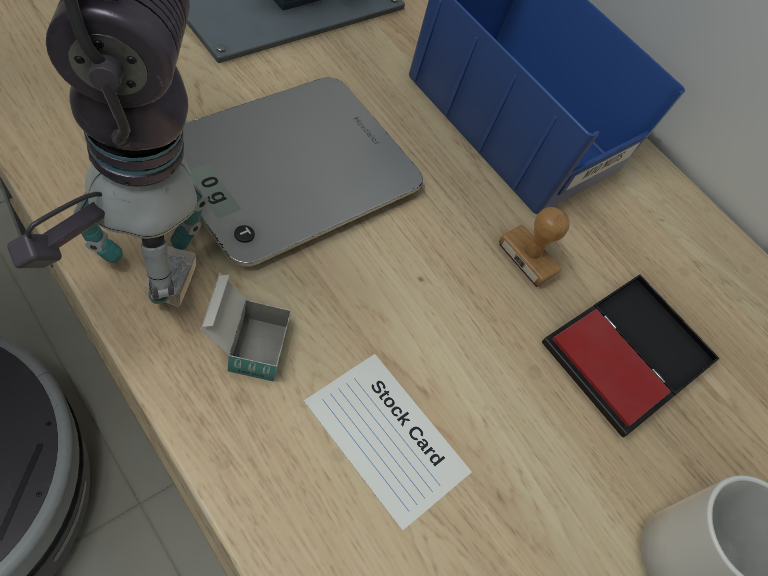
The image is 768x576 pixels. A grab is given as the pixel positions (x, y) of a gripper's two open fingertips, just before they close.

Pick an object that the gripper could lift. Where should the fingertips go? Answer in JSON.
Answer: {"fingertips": [[202, 366], [242, 276]]}

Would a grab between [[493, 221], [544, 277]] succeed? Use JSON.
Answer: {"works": false, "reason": "misses"}

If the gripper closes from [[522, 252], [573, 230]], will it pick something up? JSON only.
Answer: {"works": true}

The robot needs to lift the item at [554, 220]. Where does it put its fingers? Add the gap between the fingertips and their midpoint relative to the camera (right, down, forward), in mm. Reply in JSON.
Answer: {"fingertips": [[517, 213], [572, 255]], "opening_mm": 64, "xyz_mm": [152, -50, 644]}

